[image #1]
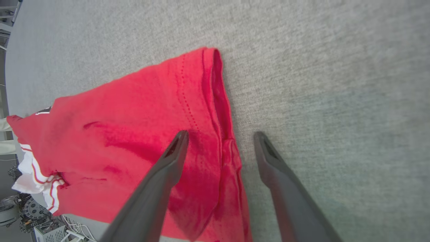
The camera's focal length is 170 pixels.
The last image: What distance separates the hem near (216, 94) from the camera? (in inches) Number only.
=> 3.8
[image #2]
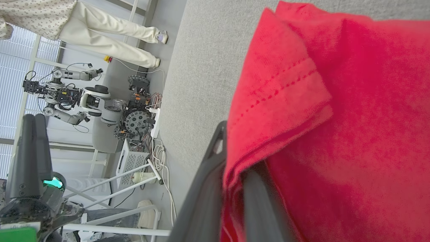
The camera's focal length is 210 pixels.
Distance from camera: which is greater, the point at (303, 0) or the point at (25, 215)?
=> point at (25, 215)
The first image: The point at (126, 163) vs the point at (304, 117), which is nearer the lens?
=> point at (304, 117)
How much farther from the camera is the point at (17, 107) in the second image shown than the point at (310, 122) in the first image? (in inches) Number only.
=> 84.3
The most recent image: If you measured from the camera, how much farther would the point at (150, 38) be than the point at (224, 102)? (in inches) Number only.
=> 75.5
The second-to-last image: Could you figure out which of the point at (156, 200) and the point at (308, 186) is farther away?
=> point at (308, 186)
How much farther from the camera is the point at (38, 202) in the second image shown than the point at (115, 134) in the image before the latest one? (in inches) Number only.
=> 3.4
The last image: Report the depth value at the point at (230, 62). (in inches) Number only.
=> 9.5
